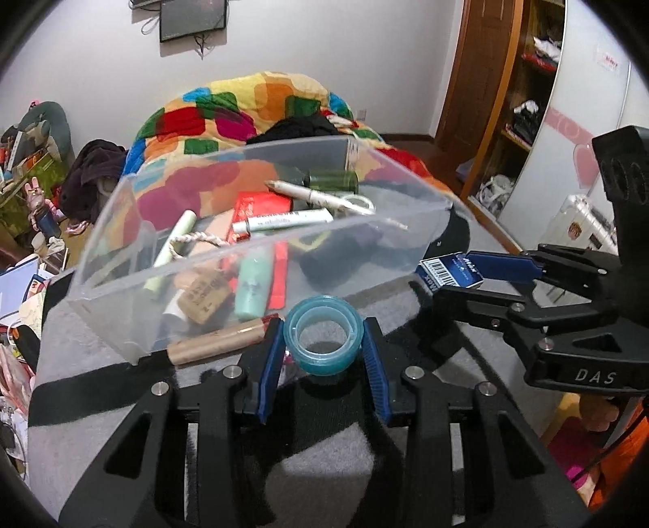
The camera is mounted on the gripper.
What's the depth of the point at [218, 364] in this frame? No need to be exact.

Close to 14 cm.

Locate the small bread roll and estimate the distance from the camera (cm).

There isn't a small bread roll in this view.

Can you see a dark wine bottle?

No

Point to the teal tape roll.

[324, 361]

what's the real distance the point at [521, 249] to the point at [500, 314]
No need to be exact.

140 cm

